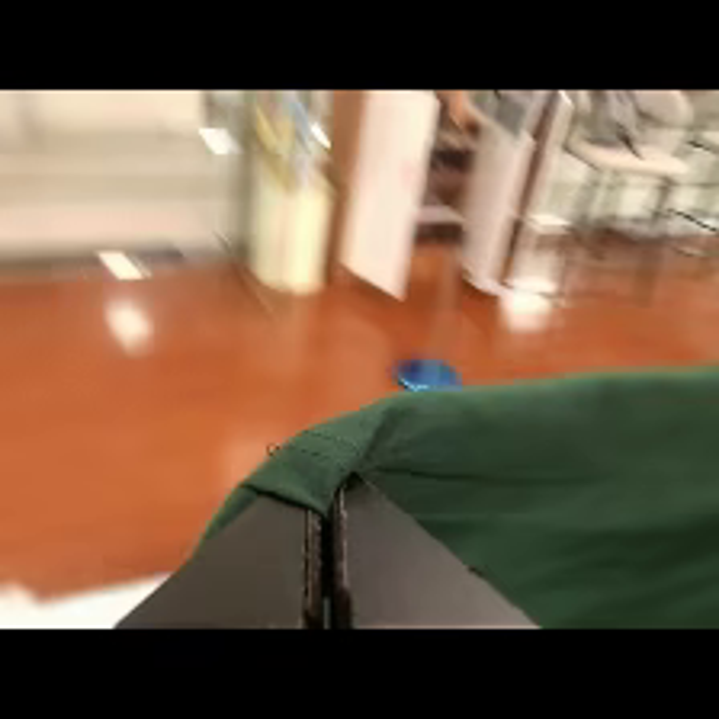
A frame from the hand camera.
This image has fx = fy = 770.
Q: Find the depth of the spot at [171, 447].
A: ~1.96 metres
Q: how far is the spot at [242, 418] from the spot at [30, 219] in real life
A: ~1.22 metres
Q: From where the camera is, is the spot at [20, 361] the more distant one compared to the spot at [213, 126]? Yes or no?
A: no
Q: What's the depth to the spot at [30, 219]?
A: ~2.72 metres
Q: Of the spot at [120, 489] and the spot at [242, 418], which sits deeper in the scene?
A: the spot at [242, 418]
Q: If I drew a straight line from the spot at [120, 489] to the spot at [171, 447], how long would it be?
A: ~0.19 metres
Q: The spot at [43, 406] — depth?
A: ~2.05 metres
